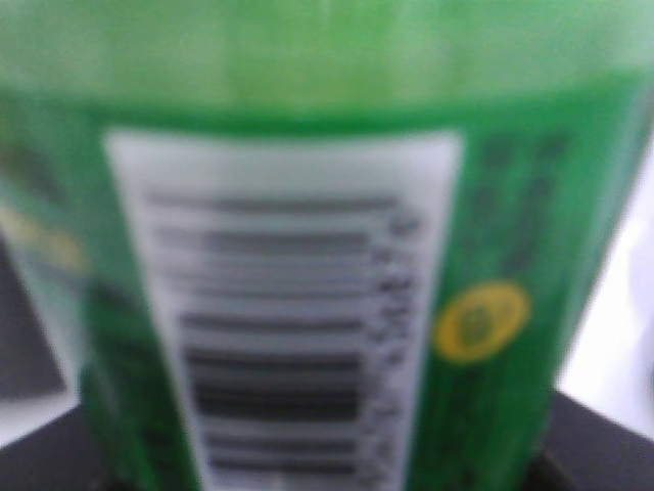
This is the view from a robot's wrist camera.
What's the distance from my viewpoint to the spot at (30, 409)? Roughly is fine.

14 cm

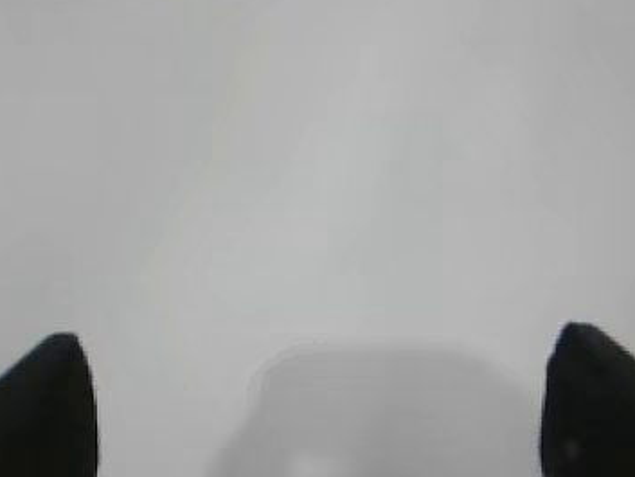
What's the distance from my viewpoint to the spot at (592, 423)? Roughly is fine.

11 cm

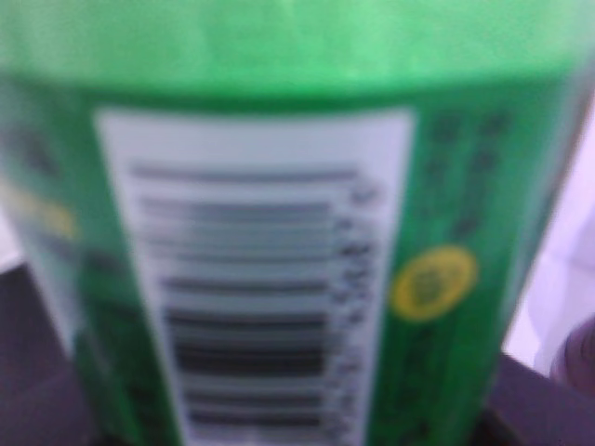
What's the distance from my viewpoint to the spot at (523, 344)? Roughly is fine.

26 cm

